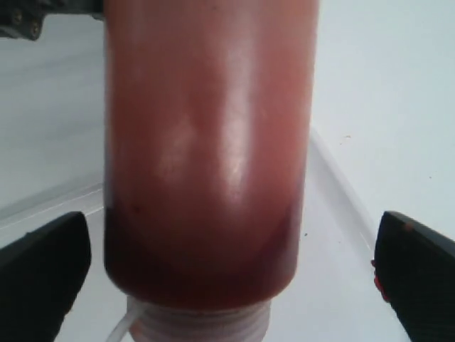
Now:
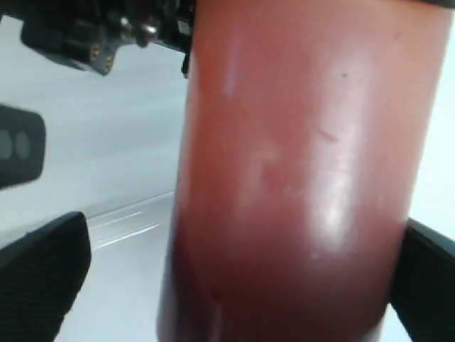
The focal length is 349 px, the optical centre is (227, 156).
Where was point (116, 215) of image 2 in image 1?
[79, 193]
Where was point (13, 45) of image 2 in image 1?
out of view
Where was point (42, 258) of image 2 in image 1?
on the gripper
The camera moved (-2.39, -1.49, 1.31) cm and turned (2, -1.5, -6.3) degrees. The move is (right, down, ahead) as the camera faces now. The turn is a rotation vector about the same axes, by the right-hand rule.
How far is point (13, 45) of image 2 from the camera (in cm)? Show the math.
Match in image 1: out of view, so can't triangulate
Estimated depth ~ 25.5 cm
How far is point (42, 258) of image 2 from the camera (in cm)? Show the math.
Match in image 1: it moves with the camera, so can't triangulate
Estimated depth ~ 9.4 cm
